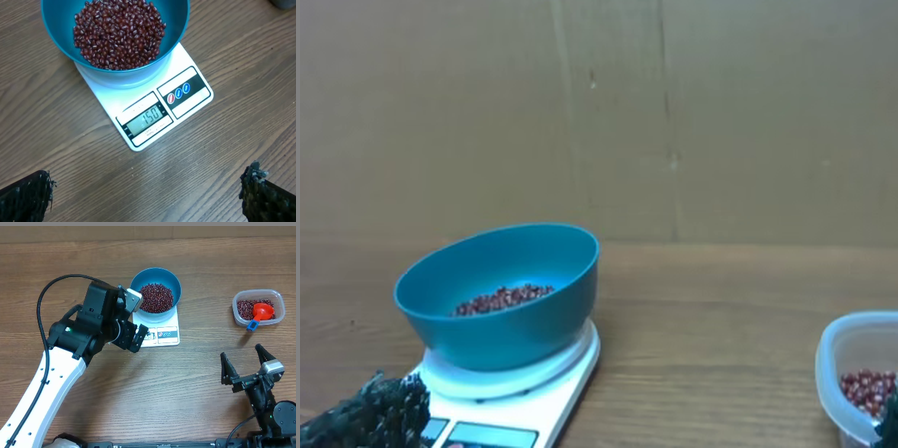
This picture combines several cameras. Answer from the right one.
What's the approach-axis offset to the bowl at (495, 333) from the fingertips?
The remaining forward travel before the fingers are even with the bowl at (495, 333) is 19.8 centimeters.
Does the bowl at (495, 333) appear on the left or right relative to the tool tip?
The bowl at (495, 333) is positioned to the gripper's left.
